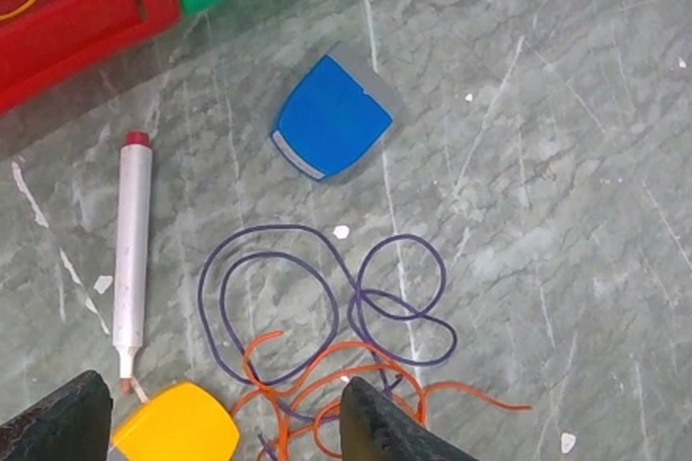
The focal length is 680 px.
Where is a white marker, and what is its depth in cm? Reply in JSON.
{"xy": [134, 159], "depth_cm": 29.0}
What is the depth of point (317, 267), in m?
0.318
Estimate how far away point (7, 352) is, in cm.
28.5
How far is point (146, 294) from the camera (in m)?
0.299
